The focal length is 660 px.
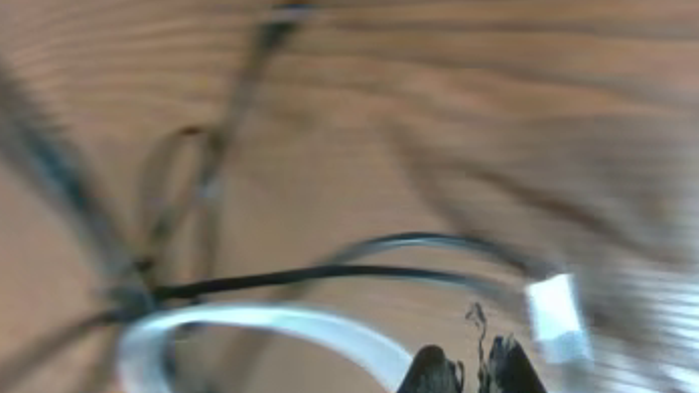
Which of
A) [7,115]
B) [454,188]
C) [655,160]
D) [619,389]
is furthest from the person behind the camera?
[7,115]

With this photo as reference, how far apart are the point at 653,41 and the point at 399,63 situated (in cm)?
10.5

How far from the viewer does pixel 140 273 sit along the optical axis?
1.533 feet

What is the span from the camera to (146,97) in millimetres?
415

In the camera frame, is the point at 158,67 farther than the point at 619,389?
Yes

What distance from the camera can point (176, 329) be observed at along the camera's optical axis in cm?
44.5

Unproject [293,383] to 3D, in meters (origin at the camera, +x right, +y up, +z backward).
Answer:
(-0.028, -0.099, -0.360)

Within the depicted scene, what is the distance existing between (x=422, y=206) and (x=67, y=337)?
426mm

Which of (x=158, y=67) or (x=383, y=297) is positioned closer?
(x=383, y=297)

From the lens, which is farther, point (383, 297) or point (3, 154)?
point (3, 154)

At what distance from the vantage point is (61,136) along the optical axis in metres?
0.52

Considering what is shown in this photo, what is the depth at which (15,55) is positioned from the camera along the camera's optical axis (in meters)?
0.55

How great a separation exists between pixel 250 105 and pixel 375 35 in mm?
96

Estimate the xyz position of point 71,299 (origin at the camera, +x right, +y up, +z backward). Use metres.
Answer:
(-0.215, -0.081, -0.564)

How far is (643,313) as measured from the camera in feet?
0.67

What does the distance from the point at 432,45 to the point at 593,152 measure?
0.08m

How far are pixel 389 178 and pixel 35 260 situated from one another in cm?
43.7

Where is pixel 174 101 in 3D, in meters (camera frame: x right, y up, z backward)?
(-0.097, 0.054, -0.393)

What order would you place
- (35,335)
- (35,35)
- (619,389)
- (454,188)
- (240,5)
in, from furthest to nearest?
(35,335) → (35,35) → (240,5) → (454,188) → (619,389)

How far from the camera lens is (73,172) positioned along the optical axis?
1.683ft

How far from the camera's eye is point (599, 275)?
0.21 m

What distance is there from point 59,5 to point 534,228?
390 millimetres

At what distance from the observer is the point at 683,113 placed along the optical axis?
18.1cm
